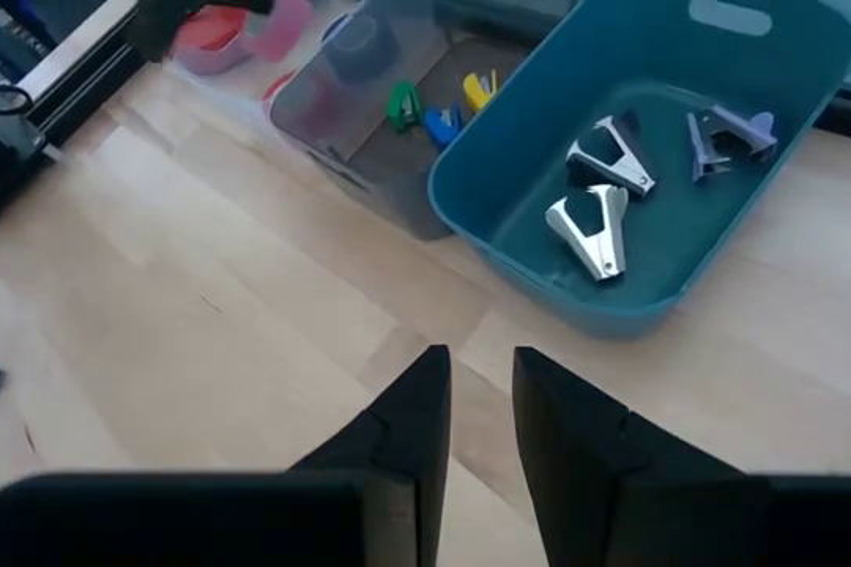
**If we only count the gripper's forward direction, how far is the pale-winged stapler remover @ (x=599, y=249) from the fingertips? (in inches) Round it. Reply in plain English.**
Depth-wise, along the approach, the pale-winged stapler remover @ (x=599, y=249) lies in front of the fingers by 7 inches.

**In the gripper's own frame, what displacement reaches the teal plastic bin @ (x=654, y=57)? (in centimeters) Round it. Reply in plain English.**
The TCP reaches the teal plastic bin @ (x=654, y=57) after a tool-frame translation of 13 centimeters right, 8 centimeters up and 27 centimeters forward.

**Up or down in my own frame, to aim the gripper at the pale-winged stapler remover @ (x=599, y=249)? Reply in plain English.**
In the end effector's frame, the vertical direction toward the pale-winged stapler remover @ (x=599, y=249) is down.

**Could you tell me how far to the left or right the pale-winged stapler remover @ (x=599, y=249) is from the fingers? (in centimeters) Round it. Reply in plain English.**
Measured left/right from the fingertips, the pale-winged stapler remover @ (x=599, y=249) sits 8 centimeters right.

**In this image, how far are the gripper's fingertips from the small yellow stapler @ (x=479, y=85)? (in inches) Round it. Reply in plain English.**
The Euclidean distance from the gripper fingertips to the small yellow stapler @ (x=479, y=85) is 13 inches.

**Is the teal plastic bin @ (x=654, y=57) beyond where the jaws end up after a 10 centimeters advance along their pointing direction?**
Yes.

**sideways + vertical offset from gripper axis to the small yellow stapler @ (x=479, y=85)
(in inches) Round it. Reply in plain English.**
To line the gripper up with the small yellow stapler @ (x=479, y=85) in its own frame, it should move 1 inch right and 2 inches up.

